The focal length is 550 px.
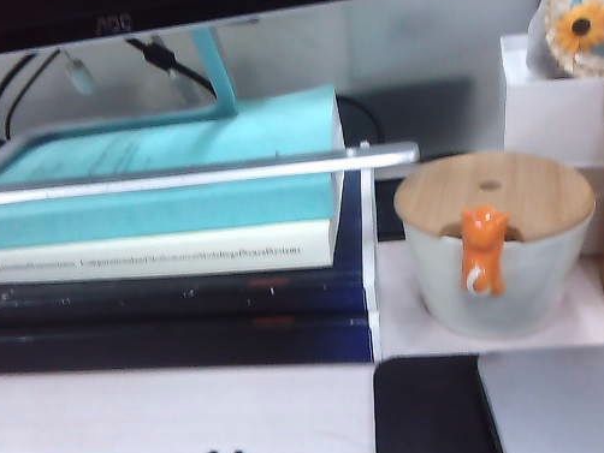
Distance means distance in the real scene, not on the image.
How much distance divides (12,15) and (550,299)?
364mm

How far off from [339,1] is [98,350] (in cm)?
25.8

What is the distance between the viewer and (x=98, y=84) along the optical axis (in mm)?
514

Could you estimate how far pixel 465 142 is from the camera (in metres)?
0.55

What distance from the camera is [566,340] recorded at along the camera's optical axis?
316 mm

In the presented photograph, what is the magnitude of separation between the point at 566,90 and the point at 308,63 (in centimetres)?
25.4

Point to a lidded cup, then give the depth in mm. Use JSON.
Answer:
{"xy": [491, 250], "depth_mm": 267}

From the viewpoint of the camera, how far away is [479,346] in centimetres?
32.0

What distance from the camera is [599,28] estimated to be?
12.53 inches

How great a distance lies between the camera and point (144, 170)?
368mm

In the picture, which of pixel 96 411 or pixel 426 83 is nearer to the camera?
pixel 96 411

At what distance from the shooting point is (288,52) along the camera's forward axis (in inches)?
20.54

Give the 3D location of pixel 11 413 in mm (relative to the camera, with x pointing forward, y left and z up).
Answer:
(319, 174, -112)

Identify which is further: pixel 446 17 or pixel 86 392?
pixel 446 17

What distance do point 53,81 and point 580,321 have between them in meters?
0.48

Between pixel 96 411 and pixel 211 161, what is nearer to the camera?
pixel 96 411

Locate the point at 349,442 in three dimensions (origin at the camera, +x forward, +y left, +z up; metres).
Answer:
(0.272, -0.024, -0.109)

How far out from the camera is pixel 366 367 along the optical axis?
317 mm
